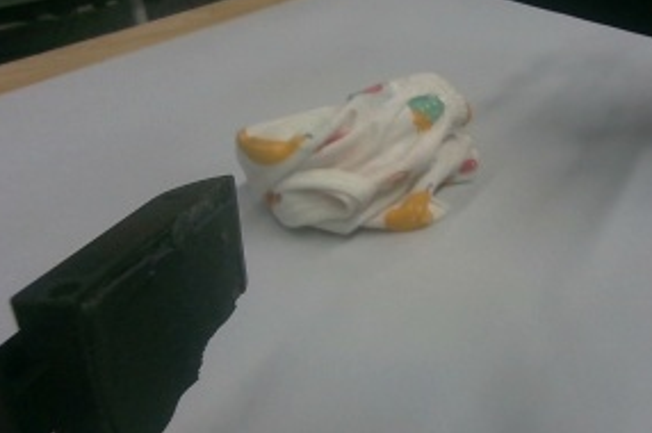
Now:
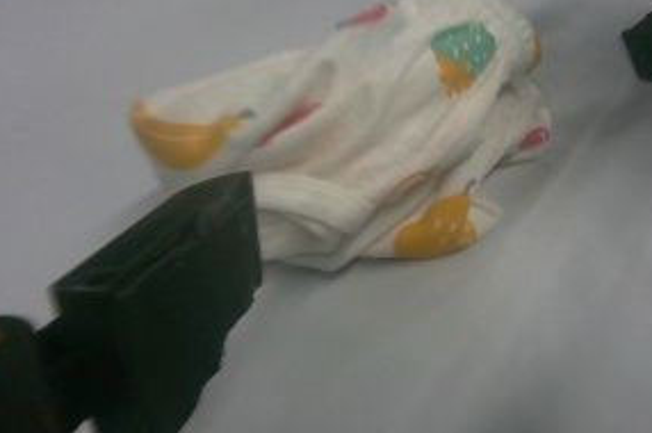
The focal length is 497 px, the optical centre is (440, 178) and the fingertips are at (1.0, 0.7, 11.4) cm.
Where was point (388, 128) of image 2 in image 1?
[385, 147]
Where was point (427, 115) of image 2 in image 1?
[406, 141]
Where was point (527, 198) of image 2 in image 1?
[464, 202]
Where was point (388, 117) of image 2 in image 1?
[385, 141]
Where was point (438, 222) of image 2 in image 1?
[411, 206]
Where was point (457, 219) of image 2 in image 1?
[422, 206]
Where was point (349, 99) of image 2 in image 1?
[364, 130]
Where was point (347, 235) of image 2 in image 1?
[360, 207]
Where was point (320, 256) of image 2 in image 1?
[340, 221]
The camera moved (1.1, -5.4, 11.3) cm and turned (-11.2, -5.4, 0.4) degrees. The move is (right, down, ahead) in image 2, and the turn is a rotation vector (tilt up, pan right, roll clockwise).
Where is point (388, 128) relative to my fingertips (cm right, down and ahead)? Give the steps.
In image 1: (385, 147)
Lens distortion: small
With the camera's turn undone = (385, 147) rotated by (11.2, 5.4, -0.4) degrees = (431, 48)
Shift in y = 48 − 128 = -80 px
Pixels from centre = 48 − 178 = -130 px
Depth = (focal length × move down − pixels from centre × move ahead) / shift = (497 × (-5.4) − (-130) × 11.3) / (-80) = (-2683.8 − (-1469)) / (-80) = -1214.8 / (-80) = 15.2 cm
Right of the camera = (x − centre x) × depth / focal length = (388 − 440) × 15.2 / 497 = -1.6 cm
Down from the camera = (y − centre y) × depth / focal length = (128 − 178) × 15.2 / 497 = -1.5 cm
From the fingertips = (right, down, depth) − fingertips = (-1.6, -1.5, 15.2) − (1.0, 0.7, 11.4) = (-2.6, -2.2, 3.8) cm
Would the fingertips close on that exact spot? no
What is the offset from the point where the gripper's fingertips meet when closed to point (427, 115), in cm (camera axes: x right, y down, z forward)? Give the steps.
In image 1: (406, 141)
Lens distortion: small
With the camera's turn undone = (406, 141) rotated by (11.2, 5.4, -0.4) degrees = (452, 41)
Shift in y = 41 − 115 = -74 px
Pixels from centre = 41 − 178 = -137 px
Depth = (focal length × move down − pixels from centre × move ahead) / shift = (497 × (-5.4) − (-137) × 11.3) / (-74) = (-2683.8 − (-1548.1)) / (-74) = -1135.7 / (-74) = 15.3 cm
Right of the camera = (x − centre x) × depth / focal length = (427 − 440) × 15.3 / 497 = -0.4 cm
Down from the camera = (y − centre y) × depth / focal length = (115 − 178) × 15.3 / 497 = -1.9 cm
From the fingertips = (right, down, depth) − fingertips = (-0.4, -1.9, 15.3) − (1.0, 0.7, 11.4) = (-1.4, -2.6, 3.9) cm
Would the fingertips close on that exact spot? no
